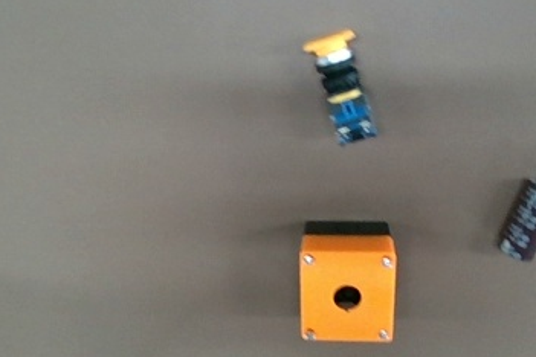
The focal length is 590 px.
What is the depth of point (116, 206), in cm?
50.9
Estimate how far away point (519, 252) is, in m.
0.473
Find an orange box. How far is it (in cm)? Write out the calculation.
Pixel: (347, 257)
Edges: (348, 221), (348, 340)
Size in pixels = 340 − 221 = 119 px
Physical size ≈ 9.6 cm
Distance = focal length × physical size / size in pixels = 590 × 9.6 / 119 = 47.6 cm
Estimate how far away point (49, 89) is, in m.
0.477
